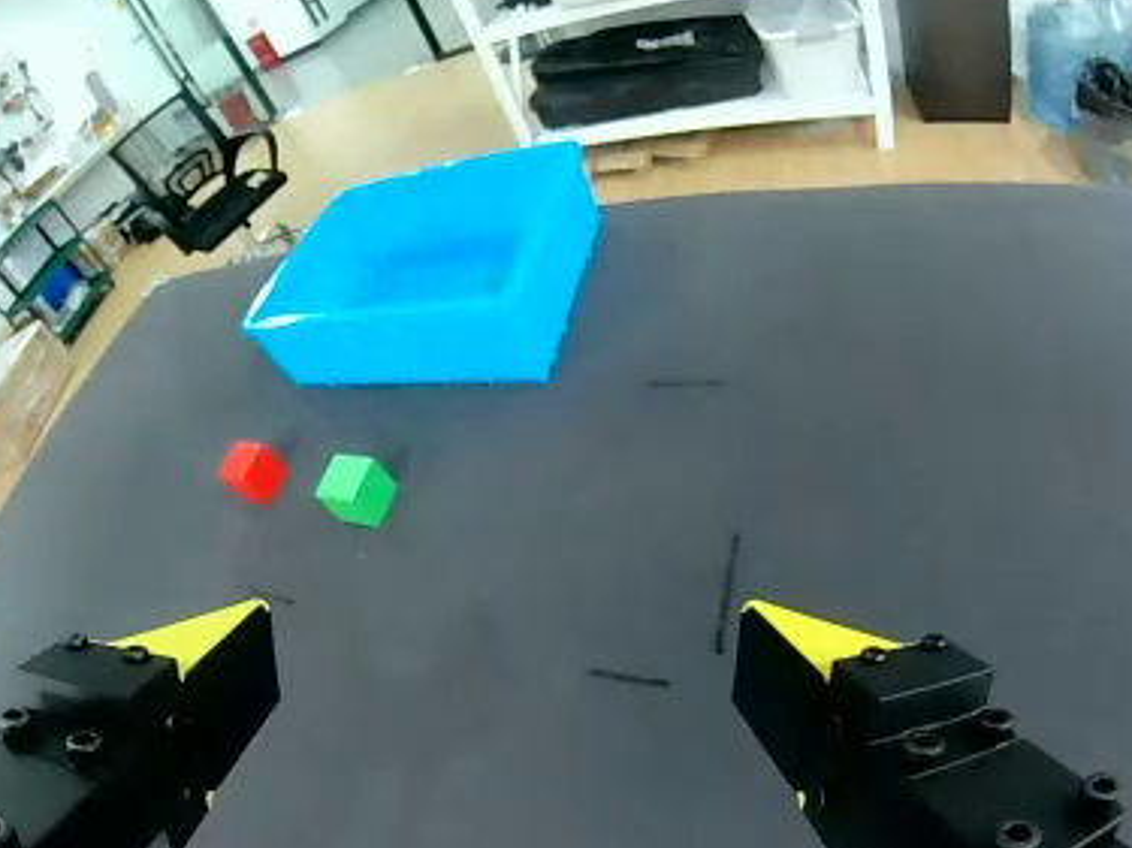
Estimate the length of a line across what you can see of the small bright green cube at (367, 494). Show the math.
Physical span ≈ 4.2 cm
Endpoints: (326, 474), (391, 506)
Span in the image = √((391 - 326)² + (506 - 474)²) = 72 px
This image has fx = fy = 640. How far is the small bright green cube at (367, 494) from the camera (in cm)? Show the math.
Depth = focal length · physical span / span in the image = 640 · 4.2 / 72 = 37.3 cm
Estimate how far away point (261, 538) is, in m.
0.392
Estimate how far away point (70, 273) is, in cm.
302.5
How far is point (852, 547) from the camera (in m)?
0.250
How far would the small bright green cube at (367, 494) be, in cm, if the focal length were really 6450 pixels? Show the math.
Depth = focal length · physical span / span in the image = 6450 · 4.2 / 72 = 376.2 cm
